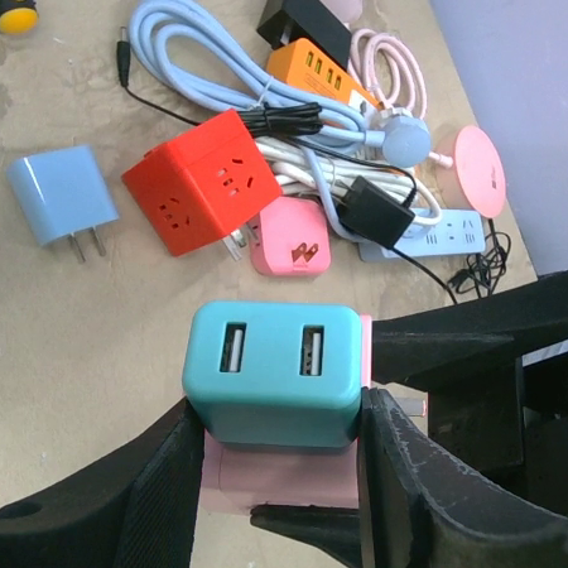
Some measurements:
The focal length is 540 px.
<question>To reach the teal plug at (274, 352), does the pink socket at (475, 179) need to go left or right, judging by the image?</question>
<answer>left</answer>
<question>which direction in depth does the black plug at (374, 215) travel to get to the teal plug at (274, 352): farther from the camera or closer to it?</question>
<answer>closer</answer>
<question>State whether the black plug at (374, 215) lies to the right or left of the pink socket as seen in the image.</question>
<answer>left</answer>
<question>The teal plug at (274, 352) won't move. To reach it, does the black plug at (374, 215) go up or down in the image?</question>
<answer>down</answer>
